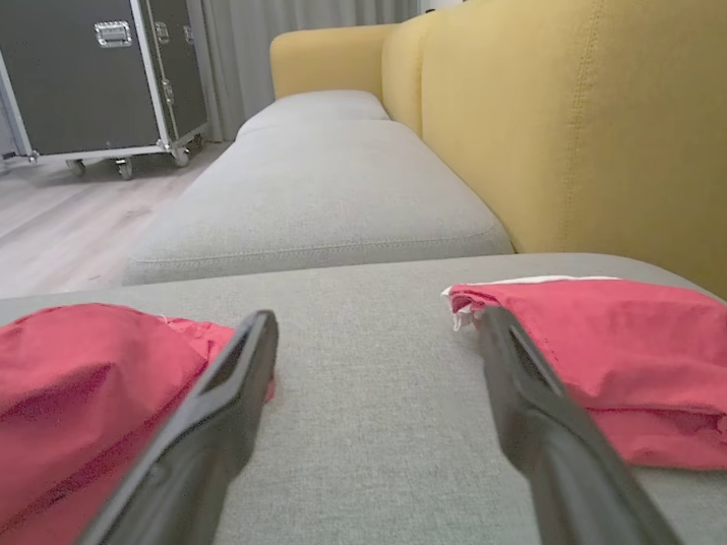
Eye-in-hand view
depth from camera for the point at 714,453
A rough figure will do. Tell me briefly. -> Looks like 9 inches.
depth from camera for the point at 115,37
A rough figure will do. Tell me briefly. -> Looks like 94 inches.
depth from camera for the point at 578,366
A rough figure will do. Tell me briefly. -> Looks like 10 inches.
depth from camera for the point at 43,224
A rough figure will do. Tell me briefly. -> Looks like 81 inches.
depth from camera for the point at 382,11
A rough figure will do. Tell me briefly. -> Looks like 135 inches.
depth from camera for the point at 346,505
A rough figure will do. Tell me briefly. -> Looks like 9 inches.
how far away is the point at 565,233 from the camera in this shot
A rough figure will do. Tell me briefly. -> Looks like 26 inches.
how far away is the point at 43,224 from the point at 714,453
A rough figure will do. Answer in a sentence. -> I get 92 inches.
